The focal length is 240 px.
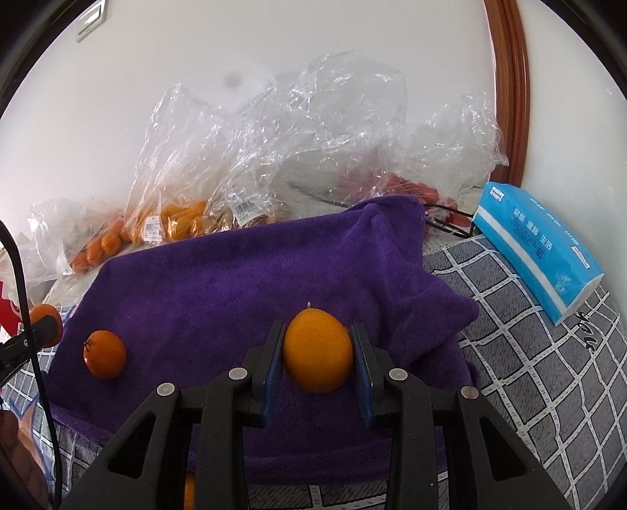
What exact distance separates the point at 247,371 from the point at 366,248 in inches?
6.33

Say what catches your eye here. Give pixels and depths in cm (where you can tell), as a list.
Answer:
- blue tissue pack [541, 243]
- purple towel [235, 275]: 22.8 cm
- smooth orange fruit [318, 353]: 9.6 cm
- grey checked cloth [529, 353]
- loose tangerine [105, 354]

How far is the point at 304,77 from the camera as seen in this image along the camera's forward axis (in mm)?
138

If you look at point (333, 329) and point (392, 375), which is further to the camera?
point (333, 329)

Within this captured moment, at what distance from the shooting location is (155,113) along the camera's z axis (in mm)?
217

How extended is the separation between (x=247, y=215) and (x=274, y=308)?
12.8 centimetres

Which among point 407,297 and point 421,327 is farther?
point 407,297

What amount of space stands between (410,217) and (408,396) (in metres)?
0.202

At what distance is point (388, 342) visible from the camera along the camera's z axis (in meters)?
0.149

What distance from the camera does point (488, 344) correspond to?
0.144m

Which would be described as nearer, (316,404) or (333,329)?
(333,329)

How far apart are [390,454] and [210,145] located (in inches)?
14.55

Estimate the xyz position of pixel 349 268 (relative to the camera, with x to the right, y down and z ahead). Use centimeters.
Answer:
(2.8, 0.1, 21.3)

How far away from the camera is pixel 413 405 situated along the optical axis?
61 millimetres

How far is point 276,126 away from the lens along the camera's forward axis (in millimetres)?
222

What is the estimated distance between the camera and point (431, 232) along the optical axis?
247mm

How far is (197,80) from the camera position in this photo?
0.843ft

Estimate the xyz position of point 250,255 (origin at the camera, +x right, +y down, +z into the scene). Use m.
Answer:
(-0.068, -0.012, 0.238)
